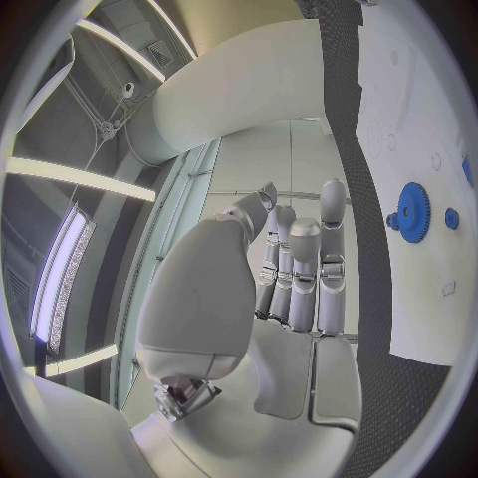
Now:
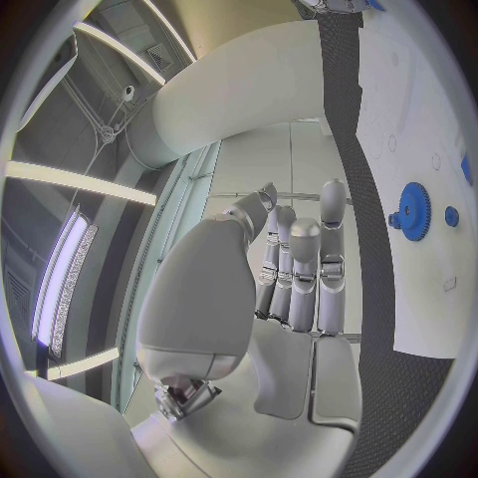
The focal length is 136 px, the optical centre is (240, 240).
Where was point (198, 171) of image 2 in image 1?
[198, 168]
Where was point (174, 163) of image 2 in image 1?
[174, 160]
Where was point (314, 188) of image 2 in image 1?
[313, 187]
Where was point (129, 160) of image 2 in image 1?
[129, 157]
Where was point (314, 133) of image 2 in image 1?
[314, 133]
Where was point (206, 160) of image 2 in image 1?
[206, 158]
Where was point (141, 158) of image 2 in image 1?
[141, 155]
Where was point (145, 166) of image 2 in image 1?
[145, 163]
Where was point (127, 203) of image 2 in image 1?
[127, 199]
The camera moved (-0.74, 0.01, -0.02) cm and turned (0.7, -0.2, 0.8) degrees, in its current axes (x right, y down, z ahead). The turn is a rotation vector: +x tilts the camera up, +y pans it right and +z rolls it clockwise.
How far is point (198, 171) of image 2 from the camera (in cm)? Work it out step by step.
Match in image 1: (198, 168)
Lens distortion: too large to triangulate
Estimated depth ~ 190.2 cm
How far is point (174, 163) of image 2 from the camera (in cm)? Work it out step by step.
Match in image 1: (174, 160)
Lens distortion: too large to triangulate
Estimated depth ~ 159.9 cm
